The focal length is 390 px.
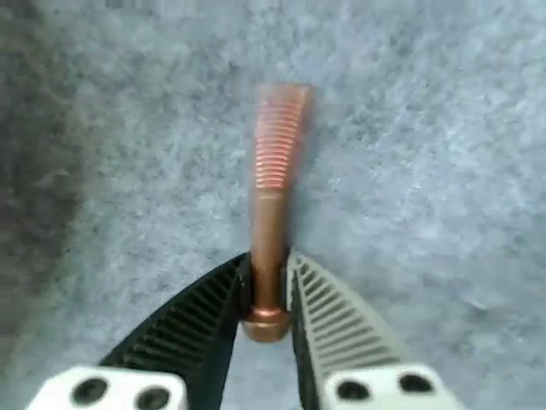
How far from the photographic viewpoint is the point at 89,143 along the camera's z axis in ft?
0.333

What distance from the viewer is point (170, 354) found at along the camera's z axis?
0.085 metres

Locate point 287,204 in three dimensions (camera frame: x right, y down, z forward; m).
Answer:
(0.006, 0.001, 0.105)

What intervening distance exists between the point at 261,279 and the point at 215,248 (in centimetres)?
1.6

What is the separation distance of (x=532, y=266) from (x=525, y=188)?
25 mm

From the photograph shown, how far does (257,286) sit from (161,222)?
1.33 inches

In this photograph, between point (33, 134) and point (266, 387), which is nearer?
point (33, 134)

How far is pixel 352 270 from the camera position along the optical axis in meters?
0.114

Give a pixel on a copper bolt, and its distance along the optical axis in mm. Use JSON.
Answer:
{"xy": [270, 179], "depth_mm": 101}

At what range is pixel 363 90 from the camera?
0.095 meters

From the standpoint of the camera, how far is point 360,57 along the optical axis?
92 mm

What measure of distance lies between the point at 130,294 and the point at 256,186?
5.4cm

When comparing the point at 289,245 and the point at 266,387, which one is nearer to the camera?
the point at 289,245

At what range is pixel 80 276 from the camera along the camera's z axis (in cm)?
11.8

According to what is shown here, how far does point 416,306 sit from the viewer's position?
0.388 ft

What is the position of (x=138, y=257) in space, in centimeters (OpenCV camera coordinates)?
(-3.8, 1.7, 11.5)

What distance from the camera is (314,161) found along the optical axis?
10.2 cm
